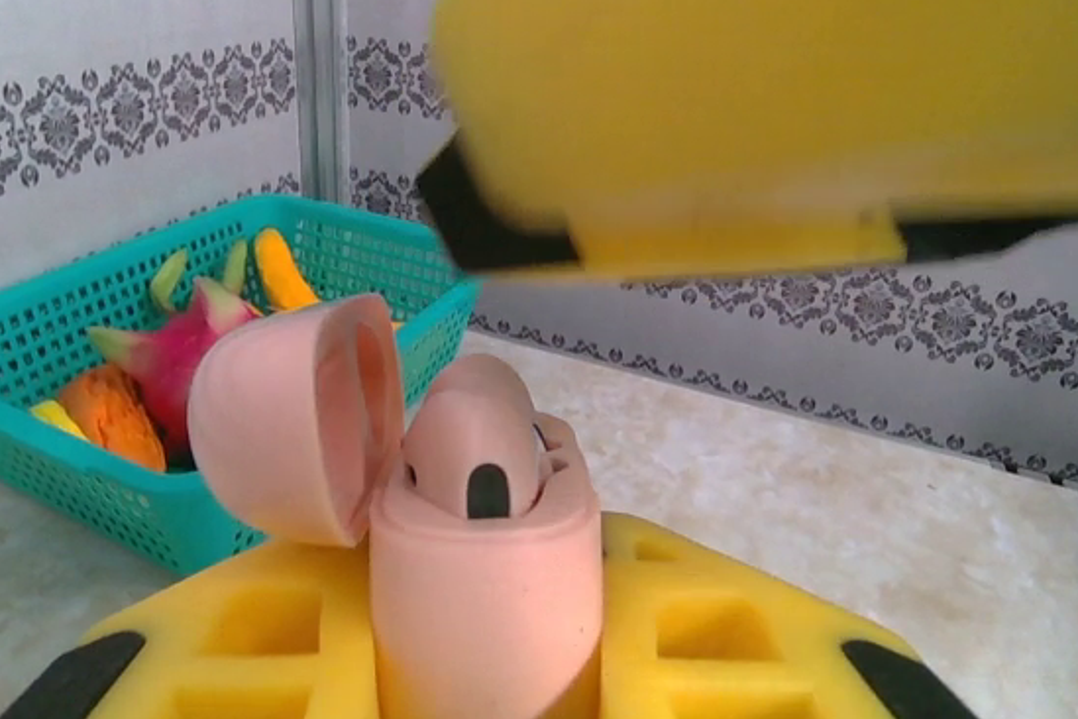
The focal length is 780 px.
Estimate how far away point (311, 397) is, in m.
0.061
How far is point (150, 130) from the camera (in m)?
0.609
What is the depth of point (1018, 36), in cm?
3.2
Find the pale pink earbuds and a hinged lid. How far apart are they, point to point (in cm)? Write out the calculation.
Pale pink earbuds: at (480, 466), depth ≈ 6.2 cm
Hinged lid: at (293, 415), depth ≈ 6.1 cm
Offset in the image plane ≈ 1.5 cm
Depth offset = 6.2 − 6.1 = 0.1 cm
Total distance = √(offset in the image plane² + depth offset²) = √(1.5² + 0.1²) = 1.5 cm
